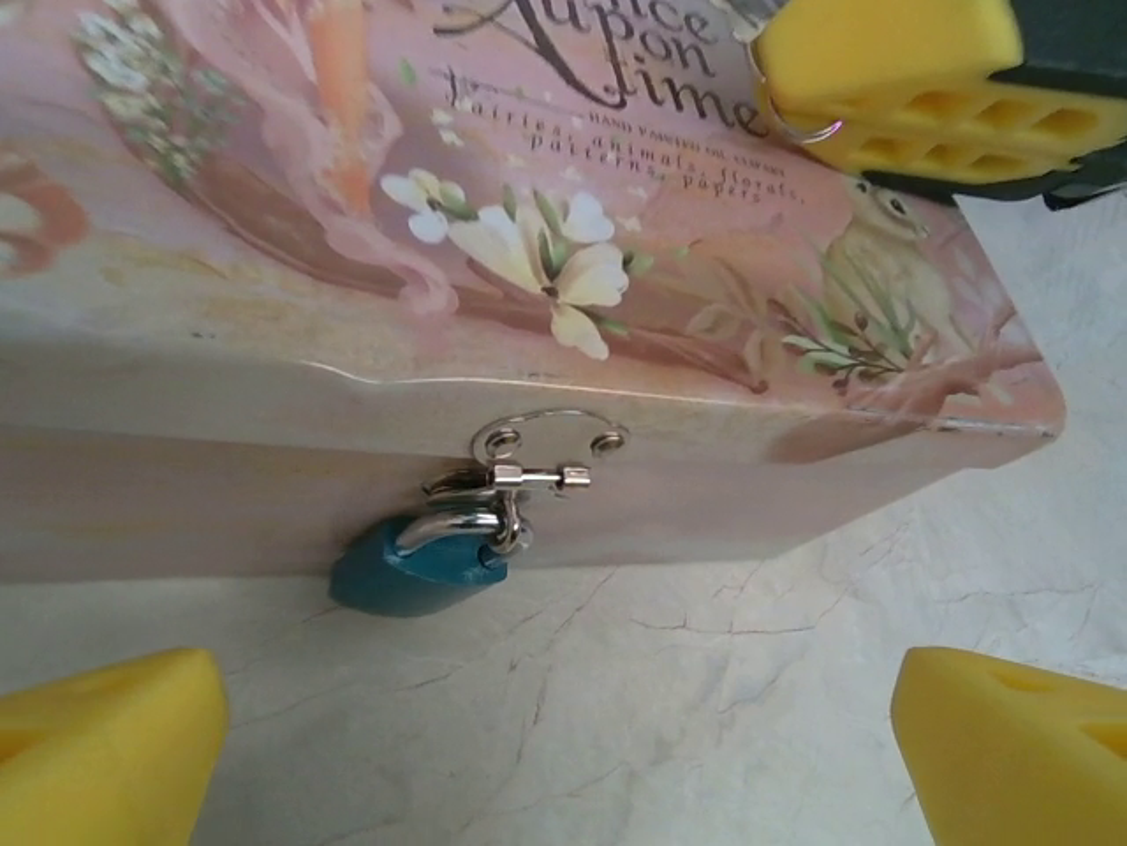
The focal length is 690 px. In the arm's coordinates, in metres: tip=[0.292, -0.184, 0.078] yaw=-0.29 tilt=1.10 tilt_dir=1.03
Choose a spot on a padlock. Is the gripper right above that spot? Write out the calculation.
Padlock: pixel (414, 568)
Going straight down, the gripper lands at: (426, 754)
Error right in the picture ≈ -0.015 m
Error up in the picture ≈ 0.025 m
Picture right, in the arm's axes = (cos(yaw), sin(yaw)) = (cos(-0.29), sin(-0.29)) = (0.958, -0.286)
Picture up, in the arm's axes = (-sin(yaw), cos(yaw)) = (0.286, 0.958)
Move = error right × picture right + error up × picture up = -0.015 × (0.958, -0.286) + 0.025 × (0.286, 0.958) = (-0.007, 0.028) m
Target = tip + move = (0.292, -0.184) + (-0.007, 0.028) = (0.285, -0.156) m
Distance to move = √((-0.007)² + 0.028²) = 0.029 m
Lined up (within 0.02 m)? 0.029 ≥ 0.02, so no
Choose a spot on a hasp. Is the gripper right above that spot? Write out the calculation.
Hasp: pixel (537, 474)
Going straight down, the gripper lands at: (426, 754)
Error right in the picture ≈ -0.005 m (measured in the arm's xy plane; from this camera angle, the point appears right of the landing spot)
Error up in the picture ≈ 0.029 m
Picture right, in the arm's axes = (cos(yaw), sin(yaw)) = (cos(-0.29), sin(-0.29)) = (0.958, -0.286)
Picture up, in the arm's axes = (-sin(yaw), cos(yaw)) = (0.286, 0.958)
Move = error right × picture right + error up × picture up = -0.005 × (0.958, -0.286) + 0.029 × (0.286, 0.958) = (0.004, 0.029) m
Target = tip + move = (0.292, -0.184) + (0.004, 0.029) = (0.296, -0.155) m
Distance to move = √(0.004² + 0.029²) = 0.029 m
Lined up (within 0.02 m)? 0.029 ≥ 0.02, so no
